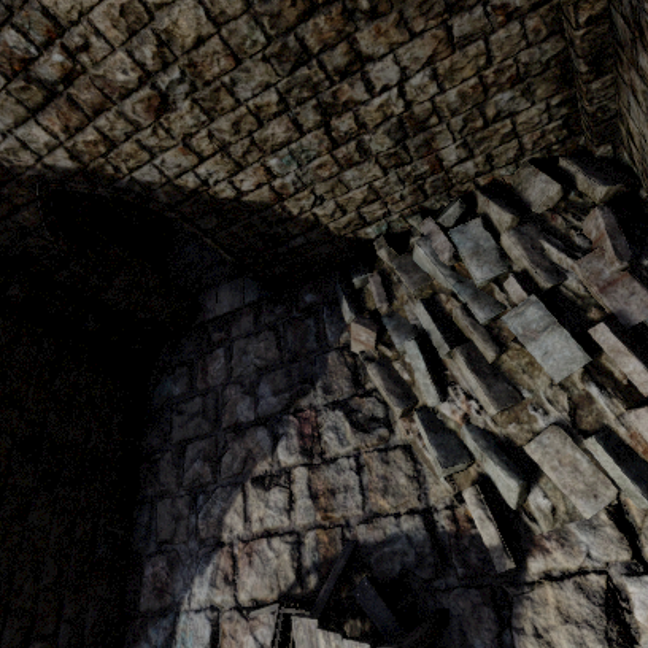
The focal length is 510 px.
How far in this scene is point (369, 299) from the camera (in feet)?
26.7

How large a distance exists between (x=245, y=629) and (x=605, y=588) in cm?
456

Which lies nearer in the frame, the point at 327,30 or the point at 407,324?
the point at 327,30

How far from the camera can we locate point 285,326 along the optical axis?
904cm

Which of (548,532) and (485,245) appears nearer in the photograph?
(548,532)

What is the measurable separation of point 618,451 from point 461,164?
3942 mm

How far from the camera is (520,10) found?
5021 millimetres

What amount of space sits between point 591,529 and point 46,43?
7.69 m

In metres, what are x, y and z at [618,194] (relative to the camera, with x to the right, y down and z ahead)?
(3.49, -1.56, 6.05)

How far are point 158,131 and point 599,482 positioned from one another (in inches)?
251

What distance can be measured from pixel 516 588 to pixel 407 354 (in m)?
2.77

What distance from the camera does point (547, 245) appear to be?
611 cm

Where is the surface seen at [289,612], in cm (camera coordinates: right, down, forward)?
(-43, 346, 654)

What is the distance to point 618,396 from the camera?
5619mm

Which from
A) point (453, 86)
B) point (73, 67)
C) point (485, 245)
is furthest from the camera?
point (485, 245)

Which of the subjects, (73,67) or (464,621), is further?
(464,621)

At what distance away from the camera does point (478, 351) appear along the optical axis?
628cm

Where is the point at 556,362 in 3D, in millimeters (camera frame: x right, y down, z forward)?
(2519, 393, 5700)

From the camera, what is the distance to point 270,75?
5.46m

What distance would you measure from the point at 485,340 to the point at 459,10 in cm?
363

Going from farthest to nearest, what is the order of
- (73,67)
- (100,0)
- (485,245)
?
(485,245), (73,67), (100,0)

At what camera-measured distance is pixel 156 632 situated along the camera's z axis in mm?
8054

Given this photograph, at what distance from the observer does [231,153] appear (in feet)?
21.1
